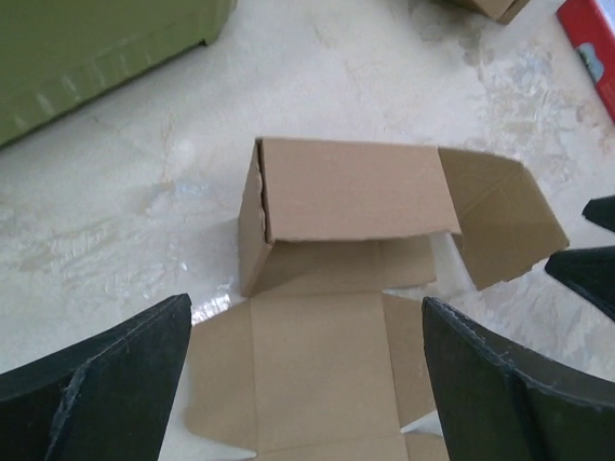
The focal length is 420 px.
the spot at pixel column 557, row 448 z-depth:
6.1 cm
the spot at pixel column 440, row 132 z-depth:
38.3 cm
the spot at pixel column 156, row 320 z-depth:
11.9 cm
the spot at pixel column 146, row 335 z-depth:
11.2 cm
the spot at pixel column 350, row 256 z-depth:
32.2 cm
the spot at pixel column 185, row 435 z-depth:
25.8 cm
